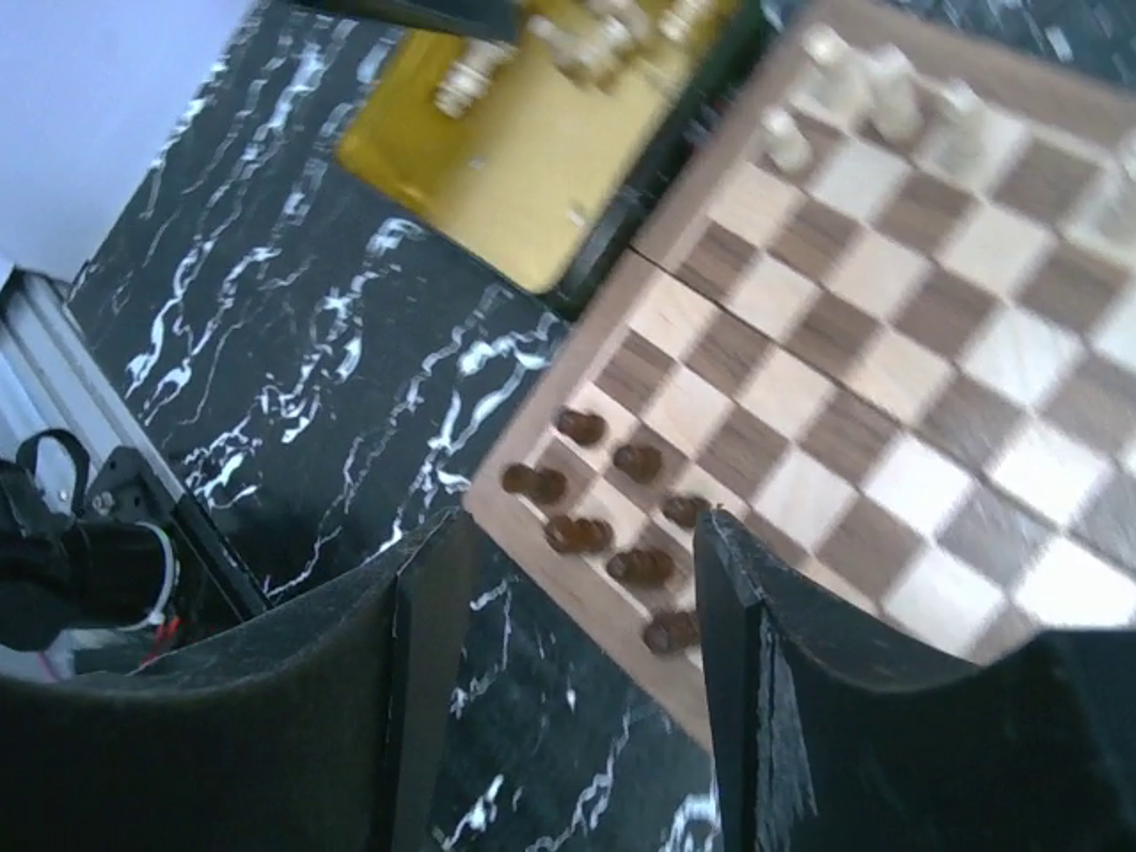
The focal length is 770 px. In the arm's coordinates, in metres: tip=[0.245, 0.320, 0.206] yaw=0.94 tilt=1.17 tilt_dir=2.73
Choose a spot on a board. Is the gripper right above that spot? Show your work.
Board: at (1028, 435)
Where the gripper would land: (790, 571)
Error right in the picture ~ 0.087 m
Error up in the picture ~ 0.044 m
Picture right, in the arm's axes = (cos(yaw), sin(yaw)) = (cos(0.94), sin(0.94)) = (0.590, 0.808)
Picture up, in the arm's axes = (-sin(yaw), cos(yaw)) = (-0.808, 0.590)
Move = error right * picture right + error up * picture up = 0.087 * (0.590, 0.808) + 0.044 * (-0.808, 0.590) = (0.016, 0.096) m
Goal = tip + move = (0.245, 0.320) + (0.016, 0.096) = (0.261, 0.416) m
Distance to move = sqrt(0.016**2 + 0.096**2) = 0.097 m
Lined up (within 0.02 m)? 0.097 >= 0.02, so no
